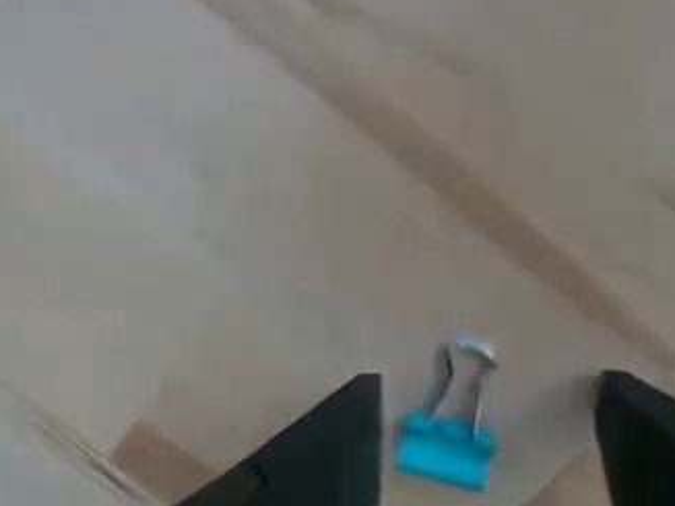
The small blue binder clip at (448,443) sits 0.5 in from the gripper's fingertips.
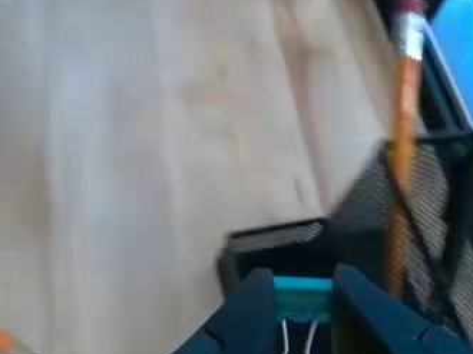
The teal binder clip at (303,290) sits 0.3 in from the gripper's fingertips.
